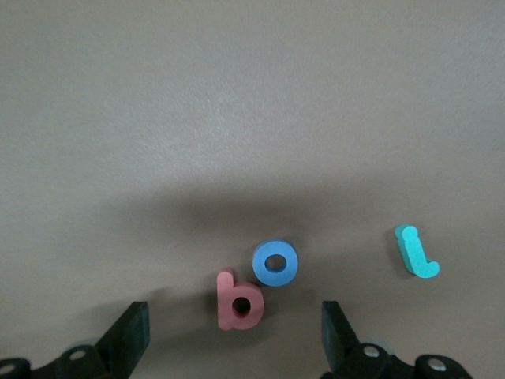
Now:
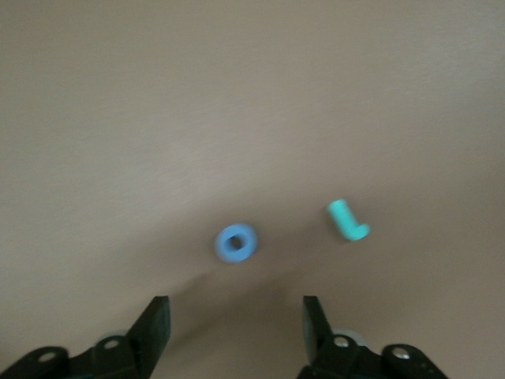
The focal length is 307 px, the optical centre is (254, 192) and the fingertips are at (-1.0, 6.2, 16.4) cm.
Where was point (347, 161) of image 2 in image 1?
[428, 178]
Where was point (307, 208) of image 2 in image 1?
[367, 228]
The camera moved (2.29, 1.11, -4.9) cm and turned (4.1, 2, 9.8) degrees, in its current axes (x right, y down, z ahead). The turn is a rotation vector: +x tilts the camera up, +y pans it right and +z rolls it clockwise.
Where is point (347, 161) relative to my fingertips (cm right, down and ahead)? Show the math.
In image 1: (428, 178)
Lens distortion: small
Without the rotation = (428, 178) rotated by (-4.1, -2, -9.8) degrees = (411, 172)
Parallax in x = 411 - 347 = 64 px
Pixels from centre = 411 - 254 = 157 px
Depth = (focal length × move right - pixels from centre × move ahead) / parallax = (307 × 2.29 - 157 × (-4.9)) / 64 = (703.03 - (-769.3)) / 64 = 1472.33 / 64 = 23.0 cm
Right of the camera = (x - centre x) × depth / focal length = (347 - 254) × 23.0 / 307 = 7.0 cm
Down from the camera = (y - centre y) × depth / focal length = (161 - 192) × 23.0 / 307 = -2.3 cm
From the fingertips = (right, down, depth) - fingertips = (7.0, -2.3, 23.0) - (-1.0, 6.2, 16.4) = (8.0, -8.5, 6.6) cm
Would the fingertips close on that exact spot? no
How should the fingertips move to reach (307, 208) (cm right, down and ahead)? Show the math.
In image 1: (367, 228)
Lens distortion: small
Without the rotation = (367, 228) rotated by (-4.1, -2, -9.8) degrees = (362, 231)
Parallax in x = 362 - 307 = 55 px
Pixels from centre = 362 - 254 = 108 px
Depth = (focal length × move right - pixels from centre × move ahead) / parallax = (307 × 2.29 - 108 × (-4.9)) / 55 = (703.03 - (-529.2)) / 55 = 1232.23 / 55 = 22.4 cm
Right of the camera = (x - centre x) × depth / focal length = (307 - 254) × 22.4 / 307 = 3.9 cm
Down from the camera = (y - centre y) × depth / focal length = (208 - 192) × 22.4 / 307 = 1.2 cm
From the fingertips = (right, down, depth) - fingertips = (3.9, 1.2, 22.4) - (-1.0, 6.2, 16.4) = (4.9, -5.0, 6.0) cm
Would the fingertips close on that exact spot? no
